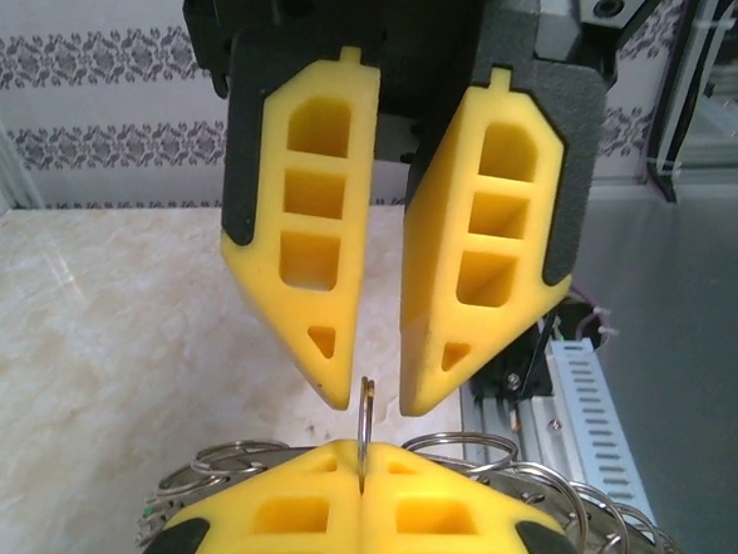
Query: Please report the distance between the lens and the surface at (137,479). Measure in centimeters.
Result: 39 centimeters
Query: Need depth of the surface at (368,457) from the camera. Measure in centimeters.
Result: 8 centimeters
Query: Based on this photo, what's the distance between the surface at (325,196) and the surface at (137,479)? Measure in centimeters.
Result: 39 centimeters
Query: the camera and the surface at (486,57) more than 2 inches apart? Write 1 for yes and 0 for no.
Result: 1
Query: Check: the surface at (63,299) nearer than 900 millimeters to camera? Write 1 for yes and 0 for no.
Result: 1
